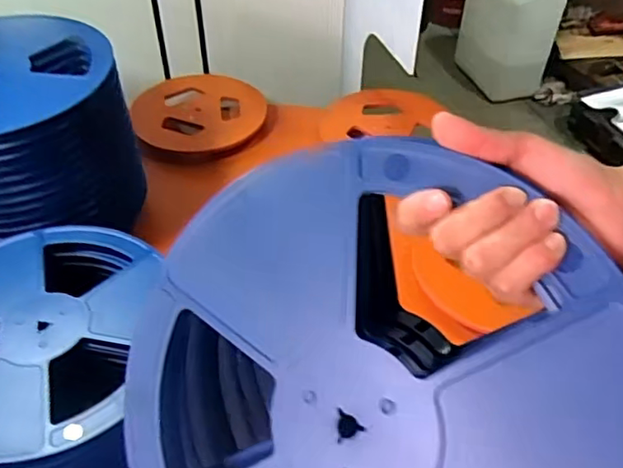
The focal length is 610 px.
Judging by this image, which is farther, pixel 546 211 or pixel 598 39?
pixel 598 39

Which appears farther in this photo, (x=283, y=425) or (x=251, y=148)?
(x=251, y=148)

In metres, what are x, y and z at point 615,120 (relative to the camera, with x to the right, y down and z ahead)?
(0.892, -0.332, 1.792)

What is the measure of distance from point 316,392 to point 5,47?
0.75 meters

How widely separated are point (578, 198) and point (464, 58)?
192.0 cm

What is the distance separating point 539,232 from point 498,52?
183.9 centimetres

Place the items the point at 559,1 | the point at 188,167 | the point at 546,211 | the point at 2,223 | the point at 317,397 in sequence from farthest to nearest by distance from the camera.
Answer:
the point at 559,1 > the point at 188,167 > the point at 2,223 > the point at 317,397 > the point at 546,211

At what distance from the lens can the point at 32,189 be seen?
0.81m

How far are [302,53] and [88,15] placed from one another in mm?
464

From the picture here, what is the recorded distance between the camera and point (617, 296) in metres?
0.30

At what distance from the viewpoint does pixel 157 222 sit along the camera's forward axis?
1.05 m

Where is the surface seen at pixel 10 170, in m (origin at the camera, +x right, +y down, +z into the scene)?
(-0.378, -0.079, 0.769)

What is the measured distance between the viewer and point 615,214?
320mm

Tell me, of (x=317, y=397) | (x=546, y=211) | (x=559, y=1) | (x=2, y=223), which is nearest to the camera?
(x=546, y=211)

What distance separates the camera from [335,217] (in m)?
0.36

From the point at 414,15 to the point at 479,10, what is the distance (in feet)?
2.90

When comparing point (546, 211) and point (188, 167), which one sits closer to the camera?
point (546, 211)

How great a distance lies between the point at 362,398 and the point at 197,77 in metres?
1.02

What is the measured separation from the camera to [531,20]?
1.90 metres

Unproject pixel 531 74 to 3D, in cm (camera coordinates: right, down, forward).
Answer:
(72.5, -52.6, 201.9)

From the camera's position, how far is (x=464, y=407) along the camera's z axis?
0.32m

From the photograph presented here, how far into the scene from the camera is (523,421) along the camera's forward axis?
30.9 centimetres

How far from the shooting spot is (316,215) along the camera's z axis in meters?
0.37
